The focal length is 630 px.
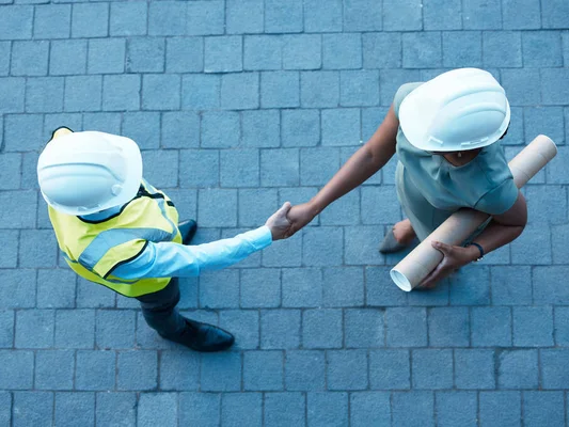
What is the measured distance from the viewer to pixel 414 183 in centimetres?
298

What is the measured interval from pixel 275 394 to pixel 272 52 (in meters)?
2.45

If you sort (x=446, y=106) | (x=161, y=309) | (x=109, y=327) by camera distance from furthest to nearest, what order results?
(x=109, y=327) → (x=161, y=309) → (x=446, y=106)

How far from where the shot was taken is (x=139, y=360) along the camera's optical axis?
4.25 meters

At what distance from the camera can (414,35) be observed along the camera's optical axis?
15.2 feet

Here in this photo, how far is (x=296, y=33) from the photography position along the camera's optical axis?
4.69m

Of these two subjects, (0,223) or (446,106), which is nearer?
(446,106)

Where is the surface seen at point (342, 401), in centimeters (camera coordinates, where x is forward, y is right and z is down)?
(413, 38, 124)

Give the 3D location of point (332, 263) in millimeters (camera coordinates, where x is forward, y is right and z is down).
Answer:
(4327, 332, 343)

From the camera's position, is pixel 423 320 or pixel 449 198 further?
pixel 423 320

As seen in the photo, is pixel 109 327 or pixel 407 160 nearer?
pixel 407 160

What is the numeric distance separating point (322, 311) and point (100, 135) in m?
2.01

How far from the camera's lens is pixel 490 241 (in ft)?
9.83

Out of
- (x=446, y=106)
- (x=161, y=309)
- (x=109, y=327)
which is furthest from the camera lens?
(x=109, y=327)

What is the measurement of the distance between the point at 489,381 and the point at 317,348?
1.14 metres

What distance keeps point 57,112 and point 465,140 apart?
330cm

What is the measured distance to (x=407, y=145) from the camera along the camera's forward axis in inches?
109

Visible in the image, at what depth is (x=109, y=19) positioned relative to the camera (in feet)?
15.7

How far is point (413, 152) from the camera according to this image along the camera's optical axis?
2.76 meters

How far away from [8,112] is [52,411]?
219 centimetres

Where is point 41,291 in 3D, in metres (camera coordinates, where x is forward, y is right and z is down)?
(4.36, -1.69, 0.55)

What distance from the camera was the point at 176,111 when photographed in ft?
15.1

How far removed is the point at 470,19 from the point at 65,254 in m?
3.33
